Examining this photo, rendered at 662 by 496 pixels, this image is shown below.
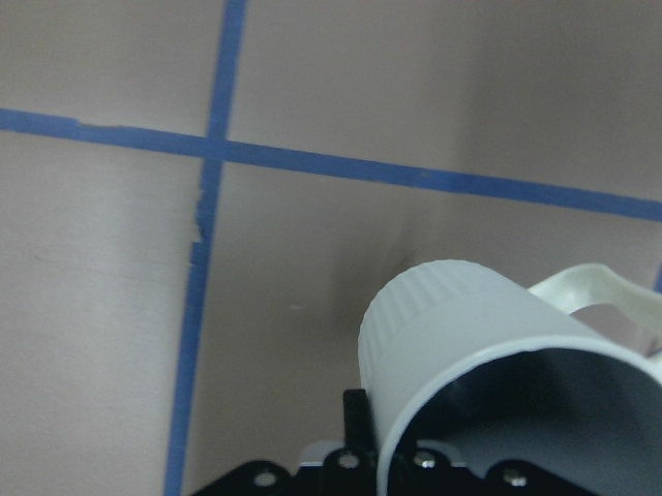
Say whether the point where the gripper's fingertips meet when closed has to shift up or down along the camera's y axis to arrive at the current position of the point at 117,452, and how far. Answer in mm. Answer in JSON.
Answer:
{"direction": "down", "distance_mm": 54}

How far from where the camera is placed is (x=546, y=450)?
0.564 feet

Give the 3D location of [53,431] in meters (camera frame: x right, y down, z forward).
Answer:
(-0.152, 0.098, 0.259)

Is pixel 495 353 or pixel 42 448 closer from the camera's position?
pixel 495 353

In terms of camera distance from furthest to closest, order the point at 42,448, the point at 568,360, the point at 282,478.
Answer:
the point at 42,448, the point at 568,360, the point at 282,478

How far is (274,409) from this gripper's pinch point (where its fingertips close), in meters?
0.116

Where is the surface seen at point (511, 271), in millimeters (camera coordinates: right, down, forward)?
(94, 11, 255)

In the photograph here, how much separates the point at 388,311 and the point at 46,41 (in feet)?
0.656

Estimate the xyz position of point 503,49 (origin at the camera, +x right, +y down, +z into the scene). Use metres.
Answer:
(0.082, -0.098, 0.233)

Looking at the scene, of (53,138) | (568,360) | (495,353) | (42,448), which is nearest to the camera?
(495,353)

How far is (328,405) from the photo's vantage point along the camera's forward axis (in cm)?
26.4

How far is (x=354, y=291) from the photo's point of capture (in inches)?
9.94

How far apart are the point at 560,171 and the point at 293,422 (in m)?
0.195

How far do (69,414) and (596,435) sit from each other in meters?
0.251

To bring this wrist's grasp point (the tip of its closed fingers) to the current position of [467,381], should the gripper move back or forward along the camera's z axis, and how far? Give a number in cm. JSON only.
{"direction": "forward", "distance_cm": 5.5}

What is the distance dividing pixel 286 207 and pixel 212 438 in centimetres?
13.5

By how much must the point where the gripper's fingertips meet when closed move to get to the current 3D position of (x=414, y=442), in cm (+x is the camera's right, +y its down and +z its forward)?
(0.8, -0.8, -3.8)

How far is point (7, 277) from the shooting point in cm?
24.2

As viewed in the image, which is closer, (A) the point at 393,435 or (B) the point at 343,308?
(A) the point at 393,435

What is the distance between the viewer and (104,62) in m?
0.225

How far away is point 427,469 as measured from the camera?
0.110 meters

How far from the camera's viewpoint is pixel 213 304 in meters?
0.250

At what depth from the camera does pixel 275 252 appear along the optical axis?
24.6 centimetres

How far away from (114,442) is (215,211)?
14.0cm

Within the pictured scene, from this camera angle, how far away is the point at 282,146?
0.237 meters
